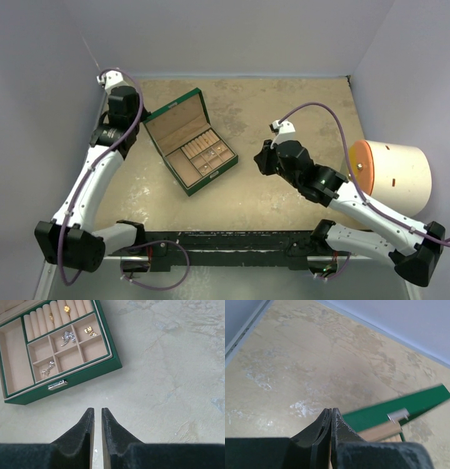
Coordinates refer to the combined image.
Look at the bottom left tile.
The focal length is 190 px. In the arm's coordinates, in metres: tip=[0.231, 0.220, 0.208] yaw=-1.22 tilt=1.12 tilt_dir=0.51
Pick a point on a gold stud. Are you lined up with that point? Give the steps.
Gold stud: pixel (88, 330)
Where the gripper would land if it went straight down: (132, 421)
Offset right in the picture ≈ -0.068 m
Offset up in the picture ≈ 0.161 m
Picture right, in the arm's axes = (cos(yaw), sin(yaw)) = (cos(-1.22), sin(-1.22)) = (0.344, -0.939)
Picture up, in the arm's axes = (-sin(yaw), cos(yaw)) = (0.939, 0.344)
Move = offset right × picture right + offset up × picture up = -0.068 × (0.344, -0.939) + 0.161 × (0.939, 0.344) = (0.128, 0.119) m
New position = tip + move = (0.231, 0.220) + (0.128, 0.119) = (0.359, 0.339) m
Distance to move = √(0.128² + 0.119²) = 0.175 m
Lined up (within 0.02 m)? 0.175 ≥ 0.02, so no
